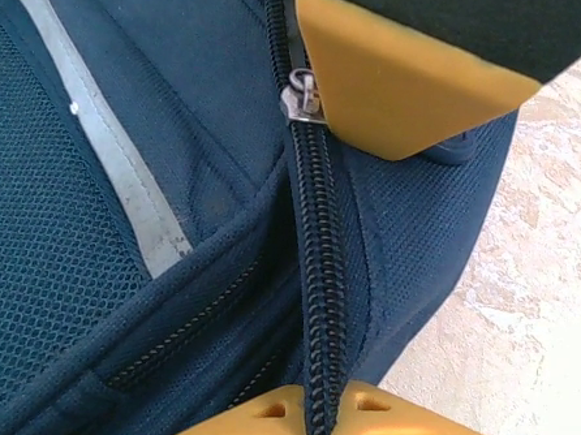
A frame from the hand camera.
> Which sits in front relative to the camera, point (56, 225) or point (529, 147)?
point (56, 225)
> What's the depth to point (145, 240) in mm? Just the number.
103
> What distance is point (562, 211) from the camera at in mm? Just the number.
199
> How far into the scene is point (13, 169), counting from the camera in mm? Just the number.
124
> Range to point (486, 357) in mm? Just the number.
171
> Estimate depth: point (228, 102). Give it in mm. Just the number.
119
